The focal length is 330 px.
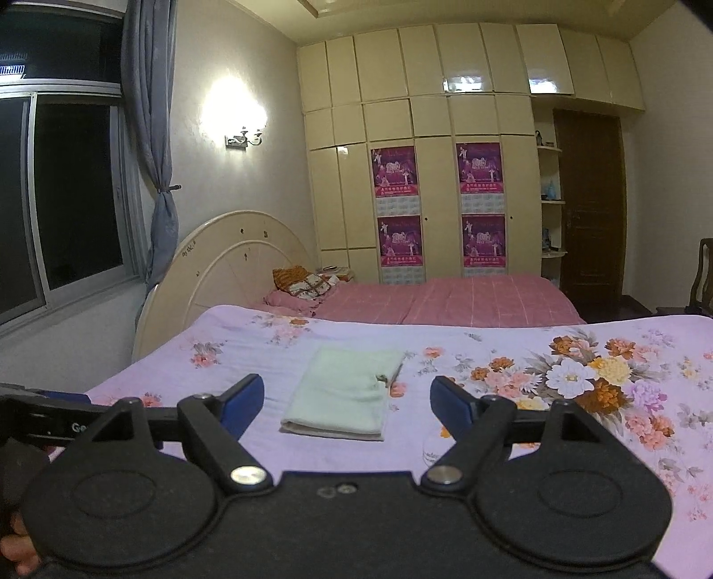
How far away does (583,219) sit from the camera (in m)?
2.746

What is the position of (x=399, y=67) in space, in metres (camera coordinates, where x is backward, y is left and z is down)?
(-2.386, -0.438, -2.097)

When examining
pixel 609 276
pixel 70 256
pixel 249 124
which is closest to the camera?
pixel 70 256

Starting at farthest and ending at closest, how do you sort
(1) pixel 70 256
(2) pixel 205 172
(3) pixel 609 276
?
1. (3) pixel 609 276
2. (2) pixel 205 172
3. (1) pixel 70 256

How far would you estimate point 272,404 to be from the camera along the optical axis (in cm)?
63.7

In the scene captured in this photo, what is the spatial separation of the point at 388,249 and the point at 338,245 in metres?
0.480

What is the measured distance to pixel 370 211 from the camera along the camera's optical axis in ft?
9.618

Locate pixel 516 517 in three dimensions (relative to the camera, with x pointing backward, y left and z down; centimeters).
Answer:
(-4.2, -2.8, 3.6)

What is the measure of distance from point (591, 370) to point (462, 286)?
5.249ft

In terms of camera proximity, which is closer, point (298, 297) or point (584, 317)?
point (298, 297)

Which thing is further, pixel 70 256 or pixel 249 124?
pixel 249 124

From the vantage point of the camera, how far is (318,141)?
2.835 meters

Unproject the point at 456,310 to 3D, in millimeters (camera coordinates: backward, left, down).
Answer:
(-1741, -577, 34)

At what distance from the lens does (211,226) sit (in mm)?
1693

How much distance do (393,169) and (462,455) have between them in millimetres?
2962

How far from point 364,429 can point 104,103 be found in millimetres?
1729

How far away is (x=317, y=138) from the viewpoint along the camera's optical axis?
2.827 metres

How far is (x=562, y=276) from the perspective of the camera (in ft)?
9.817

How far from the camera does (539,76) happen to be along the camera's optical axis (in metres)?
2.036

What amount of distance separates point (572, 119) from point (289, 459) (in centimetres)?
374.6

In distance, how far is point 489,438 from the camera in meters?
0.070

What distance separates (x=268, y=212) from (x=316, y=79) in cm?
150.3

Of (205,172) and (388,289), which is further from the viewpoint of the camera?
(388,289)
